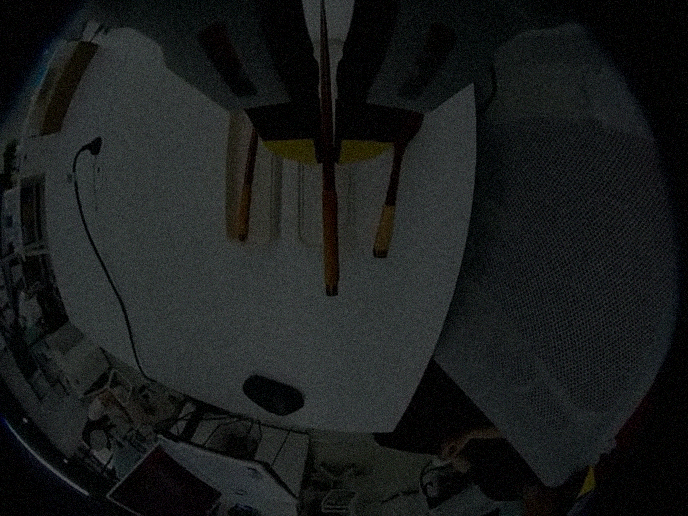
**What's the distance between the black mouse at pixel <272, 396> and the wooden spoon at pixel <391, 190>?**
Approximately 33 centimetres

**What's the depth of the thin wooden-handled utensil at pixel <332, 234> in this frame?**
Approximately 13 centimetres

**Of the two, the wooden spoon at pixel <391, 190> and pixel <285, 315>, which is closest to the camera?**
The wooden spoon at pixel <391, 190>

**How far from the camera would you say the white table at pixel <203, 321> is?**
Approximately 29 centimetres

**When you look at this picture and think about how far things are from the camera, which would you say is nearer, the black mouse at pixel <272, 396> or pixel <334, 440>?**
The black mouse at pixel <272, 396>

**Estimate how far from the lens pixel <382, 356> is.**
Approximately 28 centimetres

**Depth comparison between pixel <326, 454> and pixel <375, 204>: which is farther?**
Pixel <326, 454>

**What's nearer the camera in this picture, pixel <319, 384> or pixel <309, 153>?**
Pixel <309, 153>

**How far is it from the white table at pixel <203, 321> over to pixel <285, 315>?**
Approximately 13 centimetres

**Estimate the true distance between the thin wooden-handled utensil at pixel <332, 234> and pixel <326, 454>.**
Approximately 254 centimetres

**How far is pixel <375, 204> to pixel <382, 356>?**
Approximately 19 centimetres

